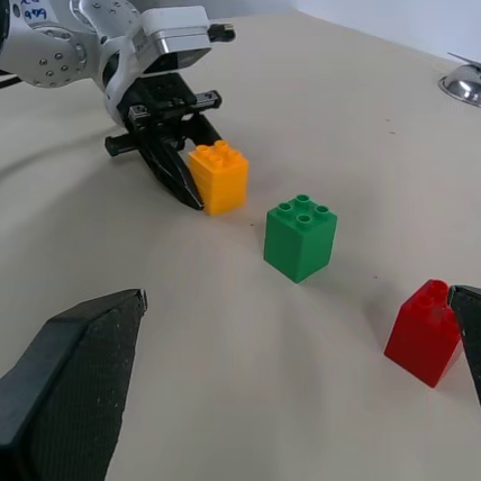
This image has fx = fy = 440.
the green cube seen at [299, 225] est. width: 4.3cm
